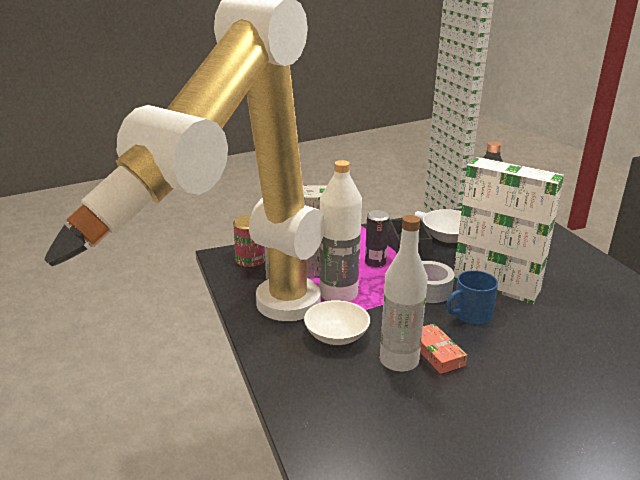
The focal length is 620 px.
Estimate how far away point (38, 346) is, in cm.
268.2
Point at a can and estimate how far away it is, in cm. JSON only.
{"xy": [245, 245], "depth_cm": 147.8}
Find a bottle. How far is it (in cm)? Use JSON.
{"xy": [340, 237], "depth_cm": 129.9}
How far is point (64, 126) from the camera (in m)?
4.083
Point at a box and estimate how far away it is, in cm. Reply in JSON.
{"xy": [508, 225], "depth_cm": 133.6}
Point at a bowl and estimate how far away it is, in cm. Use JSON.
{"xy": [443, 224], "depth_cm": 169.7}
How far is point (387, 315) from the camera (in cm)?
113.4
